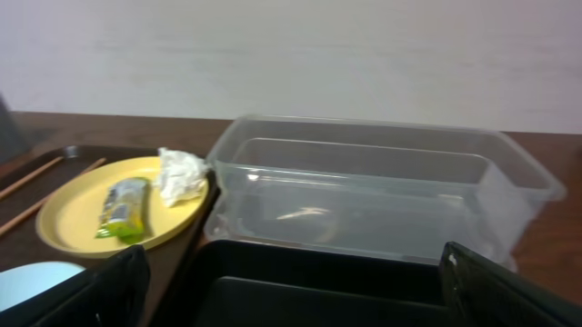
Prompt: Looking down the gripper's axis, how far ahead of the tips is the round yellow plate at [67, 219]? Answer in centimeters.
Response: Around 21.2 cm to go.

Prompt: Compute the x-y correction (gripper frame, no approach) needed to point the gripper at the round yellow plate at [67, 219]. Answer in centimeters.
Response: In the gripper frame, pointing the fingers straight at the round yellow plate at [67, 219] calls for a shift of 26.2 cm to the left and 13.3 cm down.

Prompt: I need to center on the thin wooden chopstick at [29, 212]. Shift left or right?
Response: I'm going with left.

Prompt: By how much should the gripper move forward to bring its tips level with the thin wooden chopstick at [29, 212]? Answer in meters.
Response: Roughly 0.223 m ahead of the tips.

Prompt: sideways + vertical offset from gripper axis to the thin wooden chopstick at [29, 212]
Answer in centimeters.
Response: To center the thin wooden chopstick at [29, 212] on the tool axis, the gripper moves 31.6 cm to the left and 13.1 cm down.

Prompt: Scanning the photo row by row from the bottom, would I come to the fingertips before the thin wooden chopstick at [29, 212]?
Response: Yes.

